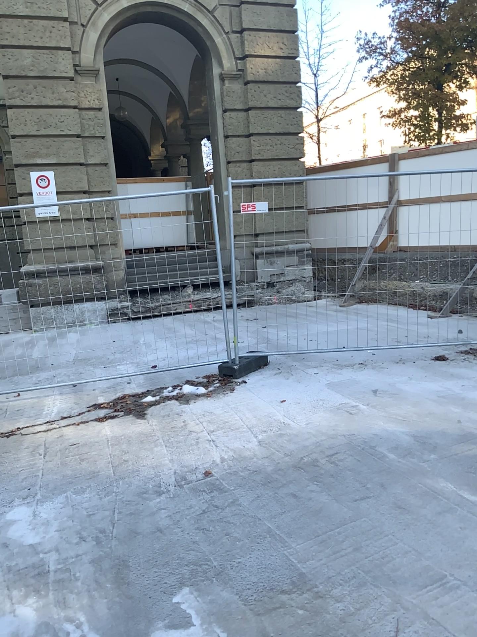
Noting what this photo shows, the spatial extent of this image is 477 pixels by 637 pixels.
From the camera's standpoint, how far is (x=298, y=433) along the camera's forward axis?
12.6ft

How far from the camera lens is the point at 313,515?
276 centimetres

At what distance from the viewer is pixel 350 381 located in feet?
16.3

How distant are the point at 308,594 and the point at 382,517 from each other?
66 cm

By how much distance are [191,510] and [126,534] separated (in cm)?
38

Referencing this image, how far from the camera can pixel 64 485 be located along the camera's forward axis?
3385mm

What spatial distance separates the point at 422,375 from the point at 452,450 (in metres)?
1.70

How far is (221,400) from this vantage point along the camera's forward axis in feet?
15.7

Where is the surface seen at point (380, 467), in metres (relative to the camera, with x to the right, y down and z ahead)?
(0.86, 0.94, 3.17)

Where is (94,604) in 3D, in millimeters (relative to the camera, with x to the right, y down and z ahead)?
(-611, 1251, 2252)

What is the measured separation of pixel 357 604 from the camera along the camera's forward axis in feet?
6.82

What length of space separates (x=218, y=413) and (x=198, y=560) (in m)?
2.02

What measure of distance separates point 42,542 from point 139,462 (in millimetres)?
943

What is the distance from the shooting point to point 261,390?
16.3ft

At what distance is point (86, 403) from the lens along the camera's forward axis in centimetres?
497

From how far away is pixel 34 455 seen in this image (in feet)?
12.8

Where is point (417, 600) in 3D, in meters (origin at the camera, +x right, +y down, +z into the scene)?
(0.70, 1.13, 2.06)
